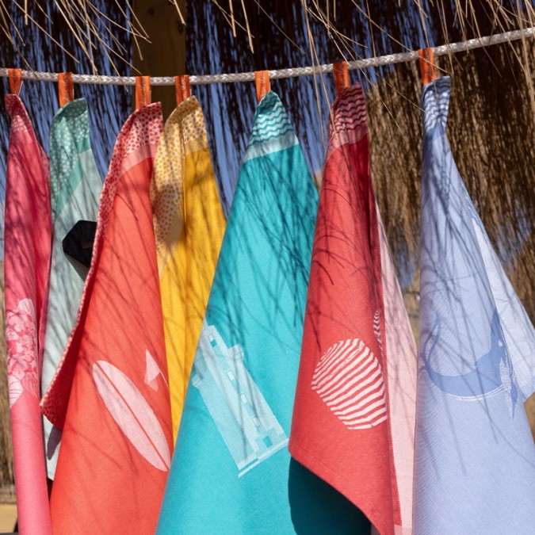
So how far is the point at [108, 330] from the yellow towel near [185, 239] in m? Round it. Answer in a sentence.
The segment joining the point at [108, 330] and the yellow towel near [185, 239] has a length of 0.2 m.
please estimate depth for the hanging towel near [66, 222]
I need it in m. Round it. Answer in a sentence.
The estimated depth of the hanging towel near [66, 222] from the camera is 1.7 m.
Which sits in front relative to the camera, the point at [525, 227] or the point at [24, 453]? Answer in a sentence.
From the camera's viewpoint, the closer of the point at [525, 227] and the point at [24, 453] is the point at [24, 453].
